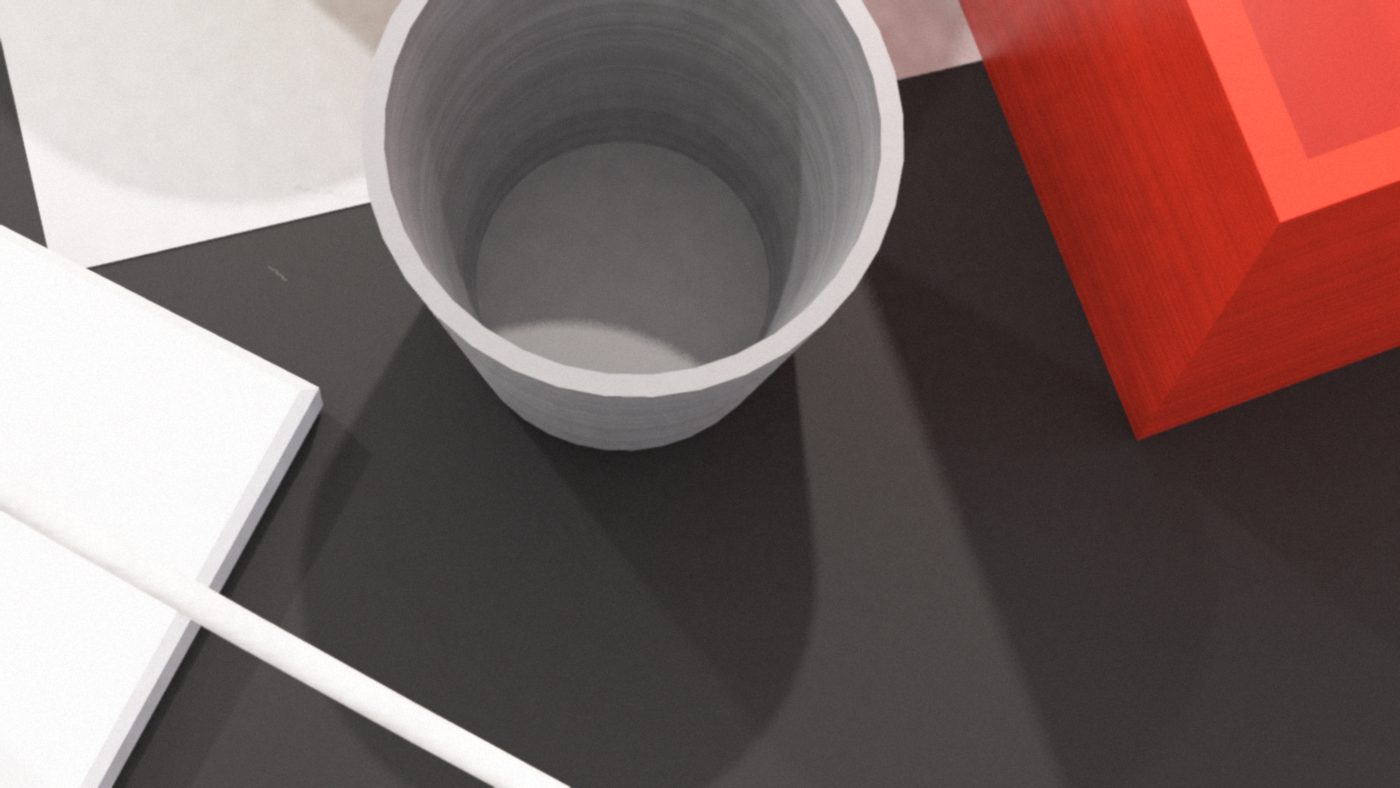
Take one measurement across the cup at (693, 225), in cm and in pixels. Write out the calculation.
Real span ≈ 6.7 cm
Endpoints: (378, 225), (887, 225)
Span in the image = 887 − 378 = 509 px
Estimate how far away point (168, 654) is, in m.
0.57
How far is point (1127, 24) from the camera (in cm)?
51.7
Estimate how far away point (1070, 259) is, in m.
0.60
